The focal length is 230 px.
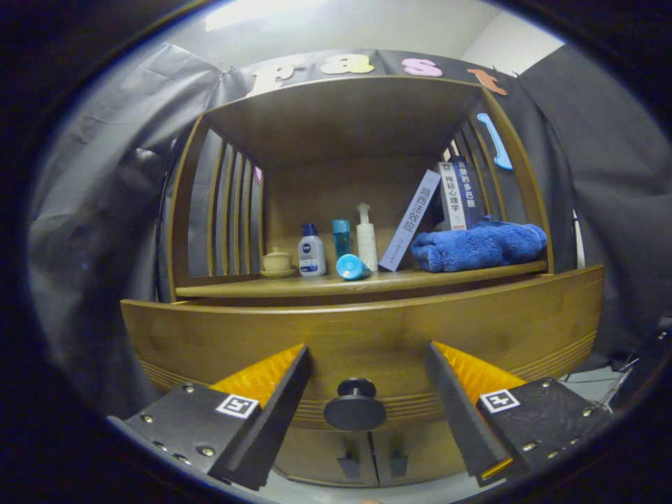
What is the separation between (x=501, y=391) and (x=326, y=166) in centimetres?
69.0

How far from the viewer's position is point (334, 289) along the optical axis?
0.247 metres

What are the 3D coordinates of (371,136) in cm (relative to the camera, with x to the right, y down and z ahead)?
(7.7, -33.0, 49.9)

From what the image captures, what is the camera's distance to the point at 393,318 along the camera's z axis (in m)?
0.149

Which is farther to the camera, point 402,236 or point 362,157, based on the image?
point 362,157

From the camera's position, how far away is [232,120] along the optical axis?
0.366m

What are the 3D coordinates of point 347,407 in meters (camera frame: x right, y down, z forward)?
(0.003, 0.103, 0.103)

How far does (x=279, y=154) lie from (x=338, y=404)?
627 mm

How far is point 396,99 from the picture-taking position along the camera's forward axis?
34.4 cm

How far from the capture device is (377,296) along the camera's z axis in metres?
0.244

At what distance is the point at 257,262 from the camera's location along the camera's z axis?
1.939 ft

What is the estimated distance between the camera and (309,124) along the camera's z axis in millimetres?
431

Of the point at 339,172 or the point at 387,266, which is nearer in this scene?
the point at 387,266

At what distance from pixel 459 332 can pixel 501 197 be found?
12.74 inches

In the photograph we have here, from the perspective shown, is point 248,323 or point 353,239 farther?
point 353,239

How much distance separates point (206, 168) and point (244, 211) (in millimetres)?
370

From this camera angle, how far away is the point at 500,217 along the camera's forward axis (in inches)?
12.73
